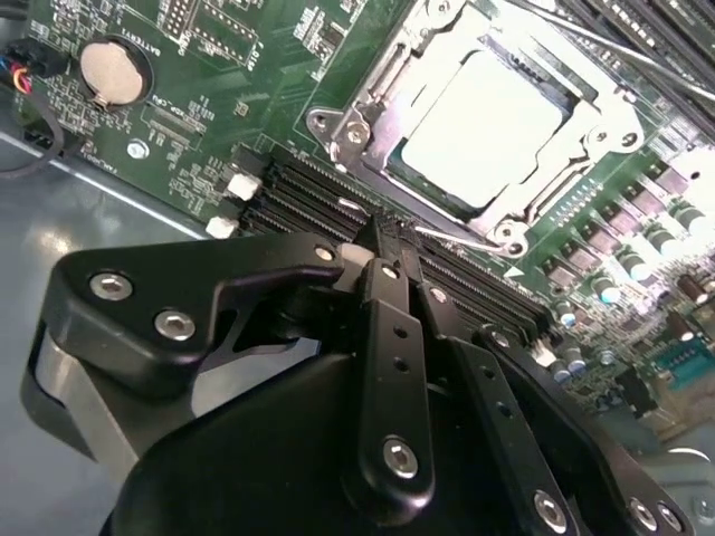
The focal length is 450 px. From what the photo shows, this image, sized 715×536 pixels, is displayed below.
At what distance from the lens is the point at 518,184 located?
0.526ft

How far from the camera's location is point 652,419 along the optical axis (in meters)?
0.204

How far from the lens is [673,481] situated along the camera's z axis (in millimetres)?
181

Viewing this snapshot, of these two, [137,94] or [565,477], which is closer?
[565,477]

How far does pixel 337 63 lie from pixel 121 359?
116 mm

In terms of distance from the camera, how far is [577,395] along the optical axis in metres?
0.235

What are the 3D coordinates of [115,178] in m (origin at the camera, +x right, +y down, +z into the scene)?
(-0.094, -0.034, 0.173)

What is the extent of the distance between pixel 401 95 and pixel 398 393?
0.104 m

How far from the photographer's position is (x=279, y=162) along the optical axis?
0.514 ft

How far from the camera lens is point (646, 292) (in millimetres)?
193

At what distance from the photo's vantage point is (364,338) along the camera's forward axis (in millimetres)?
88

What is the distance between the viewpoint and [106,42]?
13.8cm

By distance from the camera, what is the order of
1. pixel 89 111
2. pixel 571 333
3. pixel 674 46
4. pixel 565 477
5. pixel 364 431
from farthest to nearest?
pixel 571 333 > pixel 89 111 > pixel 674 46 > pixel 565 477 > pixel 364 431

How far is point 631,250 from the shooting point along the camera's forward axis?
0.180 m

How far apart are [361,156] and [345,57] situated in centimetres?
3.3

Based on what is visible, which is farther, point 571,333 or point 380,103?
point 571,333

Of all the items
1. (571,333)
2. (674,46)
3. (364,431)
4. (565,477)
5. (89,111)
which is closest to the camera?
(364,431)

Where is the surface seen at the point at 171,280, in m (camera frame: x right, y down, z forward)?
(-0.032, 0.003, 0.078)

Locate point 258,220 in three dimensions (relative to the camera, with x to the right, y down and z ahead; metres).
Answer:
(-0.038, -0.018, 0.173)

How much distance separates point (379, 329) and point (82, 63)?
134 millimetres

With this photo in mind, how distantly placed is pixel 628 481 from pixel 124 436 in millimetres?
89

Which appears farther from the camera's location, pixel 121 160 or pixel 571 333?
pixel 571 333

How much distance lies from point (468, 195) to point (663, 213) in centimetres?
7.8
